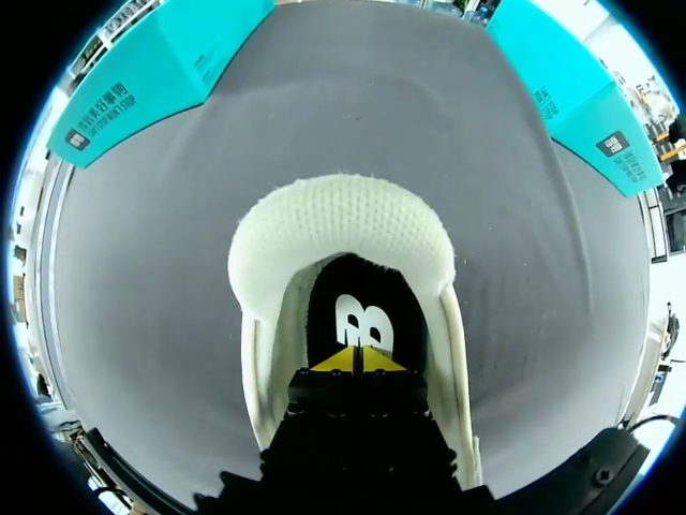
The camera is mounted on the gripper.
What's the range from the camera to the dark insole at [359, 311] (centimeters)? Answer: 11.7 cm
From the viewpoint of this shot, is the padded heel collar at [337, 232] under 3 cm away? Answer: No
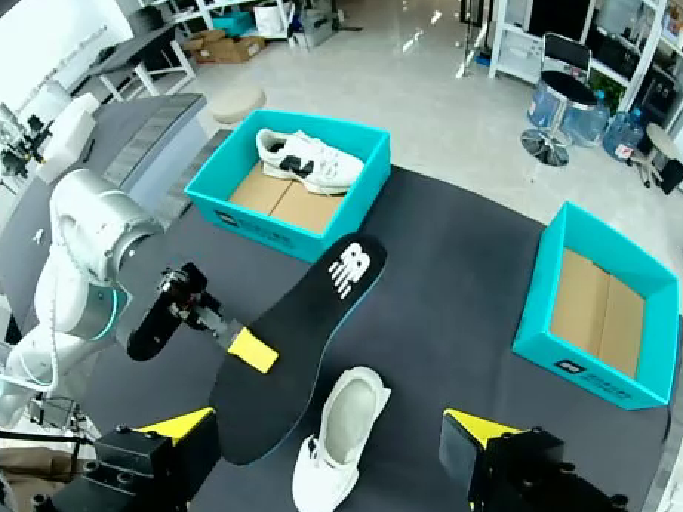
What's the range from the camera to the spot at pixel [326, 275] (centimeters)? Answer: 30.0 cm
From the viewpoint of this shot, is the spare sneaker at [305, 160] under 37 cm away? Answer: No
